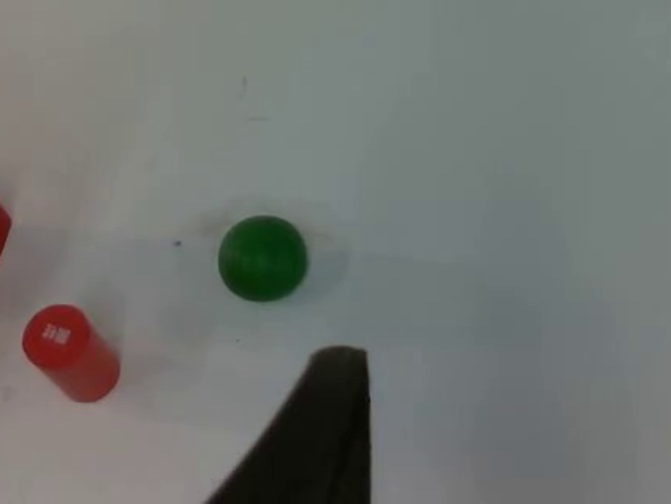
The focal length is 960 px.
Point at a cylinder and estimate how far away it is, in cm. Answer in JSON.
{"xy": [70, 354], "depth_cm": 42.4}
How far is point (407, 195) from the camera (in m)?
0.536
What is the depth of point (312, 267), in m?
0.512
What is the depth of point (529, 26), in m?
0.602
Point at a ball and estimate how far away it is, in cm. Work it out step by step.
Pixel: (263, 259)
Edge pixels: (217, 259), (309, 259)
Size in pixels = 309 - 217 = 92 px
Actual size ≈ 4.6 cm
Distance = focal length * actual size / size in pixels = 960 * 4.6 / 92 = 48.0 cm
